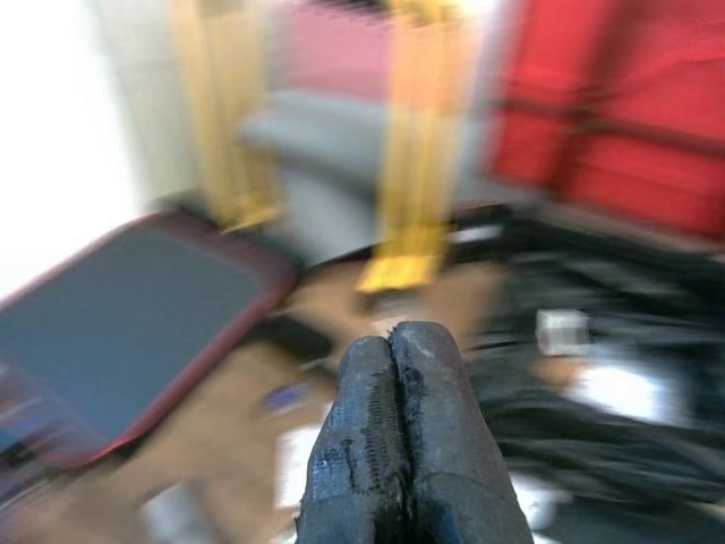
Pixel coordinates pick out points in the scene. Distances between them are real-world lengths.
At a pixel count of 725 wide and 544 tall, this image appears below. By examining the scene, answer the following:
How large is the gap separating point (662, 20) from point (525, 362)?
0.692 m

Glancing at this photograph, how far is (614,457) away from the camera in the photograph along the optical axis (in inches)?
30.78

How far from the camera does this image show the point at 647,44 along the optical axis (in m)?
0.908

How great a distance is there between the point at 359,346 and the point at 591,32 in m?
1.090

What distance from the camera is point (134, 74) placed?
100.8 cm

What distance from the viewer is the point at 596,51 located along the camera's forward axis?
956 millimetres

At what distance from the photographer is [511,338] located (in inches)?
34.06

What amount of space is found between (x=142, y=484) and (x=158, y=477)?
0.029 metres

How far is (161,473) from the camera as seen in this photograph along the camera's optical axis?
0.841 metres

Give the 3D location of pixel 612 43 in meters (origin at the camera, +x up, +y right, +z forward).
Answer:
(0.462, 0.492, 0.934)

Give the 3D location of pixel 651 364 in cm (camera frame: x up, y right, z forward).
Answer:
(-17.2, 53.2, 87.1)

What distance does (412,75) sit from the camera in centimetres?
94.9

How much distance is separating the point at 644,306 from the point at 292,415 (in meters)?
0.718

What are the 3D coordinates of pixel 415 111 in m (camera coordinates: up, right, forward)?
(0.347, 0.102, 1.003)

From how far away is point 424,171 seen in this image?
102.9cm

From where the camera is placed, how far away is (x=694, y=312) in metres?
0.878

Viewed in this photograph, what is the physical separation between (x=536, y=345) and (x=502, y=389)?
13.9 centimetres

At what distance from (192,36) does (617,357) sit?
105.4 centimetres
